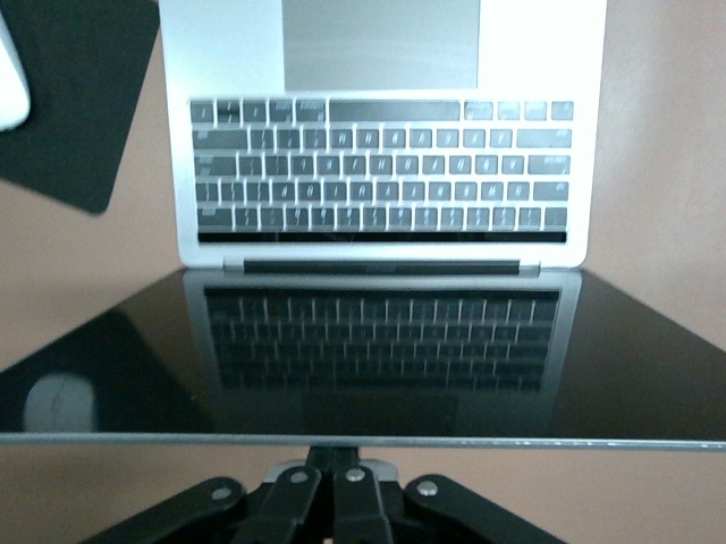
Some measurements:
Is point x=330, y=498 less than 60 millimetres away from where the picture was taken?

No

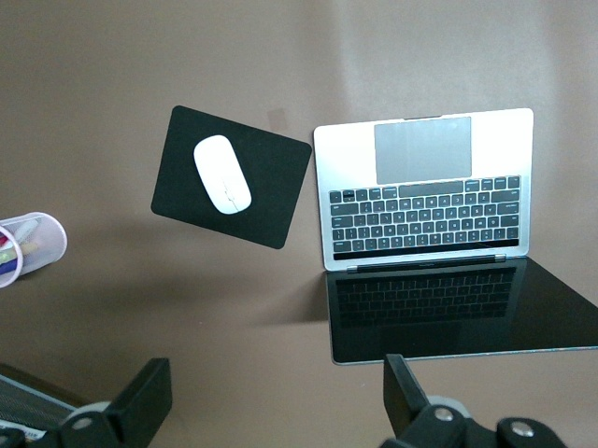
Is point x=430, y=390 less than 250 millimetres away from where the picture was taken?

No

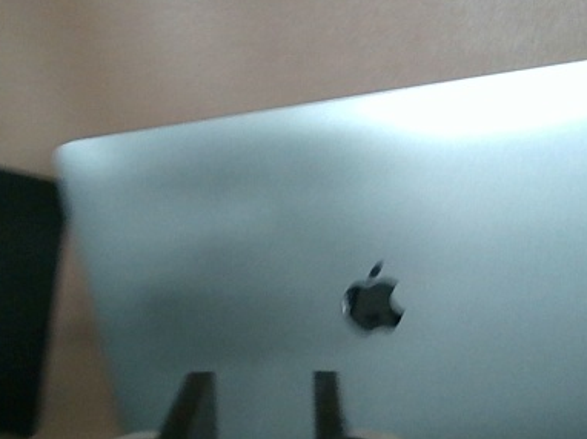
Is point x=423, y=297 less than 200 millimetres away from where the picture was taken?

No

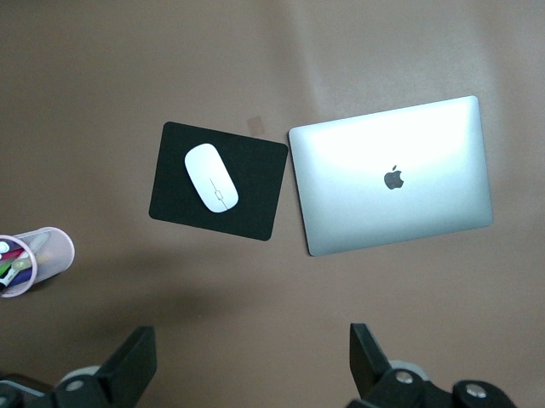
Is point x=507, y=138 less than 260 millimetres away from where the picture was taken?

No

